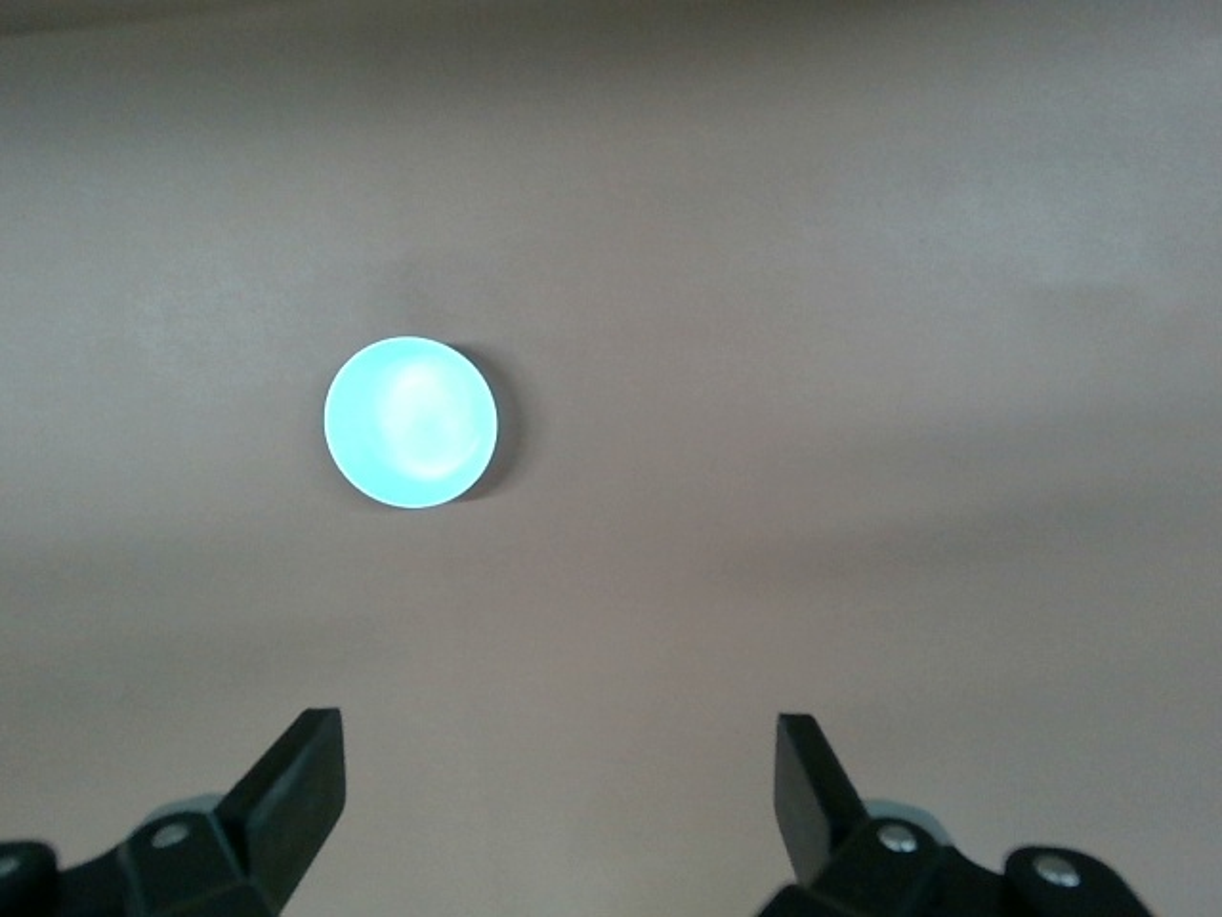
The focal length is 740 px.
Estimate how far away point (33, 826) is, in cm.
59.8
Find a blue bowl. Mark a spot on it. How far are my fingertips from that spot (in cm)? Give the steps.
Where the fingertips would meet: at (567, 730), depth ≈ 16.4 cm
Blue bowl: at (411, 423), depth ≈ 55.1 cm
Forward = object depth - fingertip depth = 55.1 - 16.4 = 38.7 cm
Right of the fingertips ≈ -14.2 cm
Down from the fingertips ≈ -8.8 cm
Distance = √(forward² + right² + down²) = √(38.7² + (-14.2)² + (-8.8)²) = 42.2 cm
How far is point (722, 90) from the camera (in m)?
0.526
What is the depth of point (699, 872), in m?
0.613
